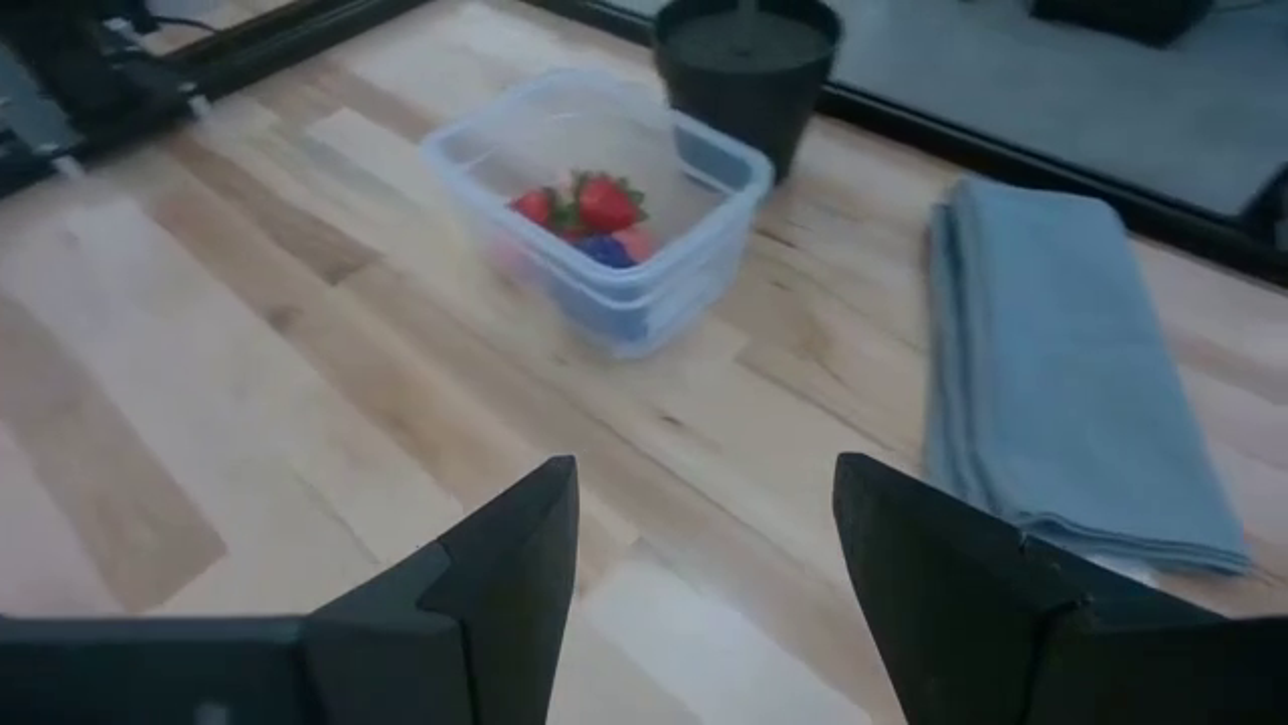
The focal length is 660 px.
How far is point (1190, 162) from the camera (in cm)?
178.0
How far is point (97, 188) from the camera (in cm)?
49.7
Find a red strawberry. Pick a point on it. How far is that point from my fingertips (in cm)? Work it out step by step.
Where the fingertips would meet: pixel (710, 479), depth ≈ 10.9 cm
Red strawberry: pixel (606, 200), depth ≈ 38.5 cm
Forward = object depth − fingertip depth = 38.5 − 10.9 = 27.6 cm
Right of the fingertips ≈ -3.4 cm
Down from the fingertips ≈ -11.7 cm
Straight-line distance = √(forward² + right² + down²) = √(27.6² + (-3.4)² + (-11.7)²) = 30.2 cm
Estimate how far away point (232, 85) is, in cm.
57.7
